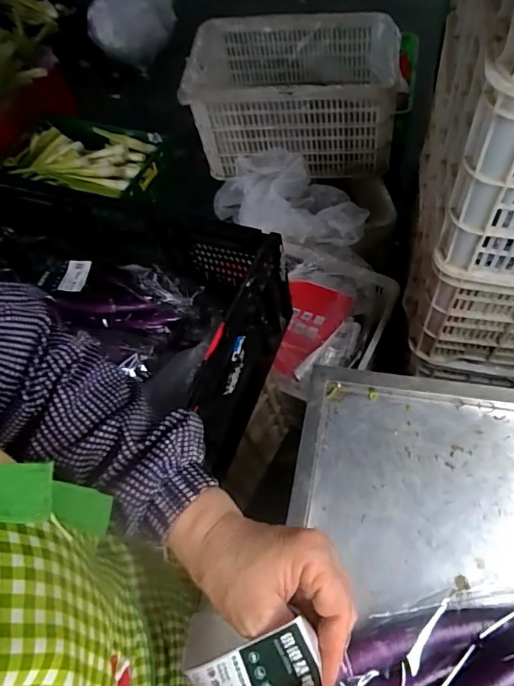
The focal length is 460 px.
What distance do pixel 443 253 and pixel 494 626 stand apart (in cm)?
52.1

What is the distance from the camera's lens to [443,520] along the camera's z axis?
470mm

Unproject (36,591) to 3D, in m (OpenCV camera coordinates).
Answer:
(-0.081, 0.093, 0.200)

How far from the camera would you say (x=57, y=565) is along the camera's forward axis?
0.217 metres

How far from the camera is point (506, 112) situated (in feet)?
1.478

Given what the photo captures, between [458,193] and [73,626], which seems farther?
[458,193]

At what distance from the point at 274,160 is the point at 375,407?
1.082 m

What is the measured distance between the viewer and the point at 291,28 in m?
1.488

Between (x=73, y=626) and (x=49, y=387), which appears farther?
(x=49, y=387)

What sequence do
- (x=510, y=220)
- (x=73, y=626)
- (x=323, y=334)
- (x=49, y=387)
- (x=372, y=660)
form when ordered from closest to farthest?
1. (x=73, y=626)
2. (x=49, y=387)
3. (x=372, y=660)
4. (x=510, y=220)
5. (x=323, y=334)

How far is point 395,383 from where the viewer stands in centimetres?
53.1

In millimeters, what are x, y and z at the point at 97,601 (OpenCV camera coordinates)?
(-71, 119, 240)

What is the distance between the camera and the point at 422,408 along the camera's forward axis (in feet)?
1.734

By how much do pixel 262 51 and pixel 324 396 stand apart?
1518mm

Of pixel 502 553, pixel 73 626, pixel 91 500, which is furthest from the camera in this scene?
pixel 502 553

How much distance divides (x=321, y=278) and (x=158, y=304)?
61.8 cm

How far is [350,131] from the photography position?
4.456 feet

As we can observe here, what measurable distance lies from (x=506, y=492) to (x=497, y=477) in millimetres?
17

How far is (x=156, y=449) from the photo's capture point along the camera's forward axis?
33.7cm

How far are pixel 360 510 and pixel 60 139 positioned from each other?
6.795ft

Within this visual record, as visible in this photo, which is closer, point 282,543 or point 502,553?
point 282,543

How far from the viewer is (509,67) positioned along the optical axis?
1.454 feet

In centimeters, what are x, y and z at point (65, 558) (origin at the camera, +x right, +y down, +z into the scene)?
(-8.1, 9.3, 22.7)
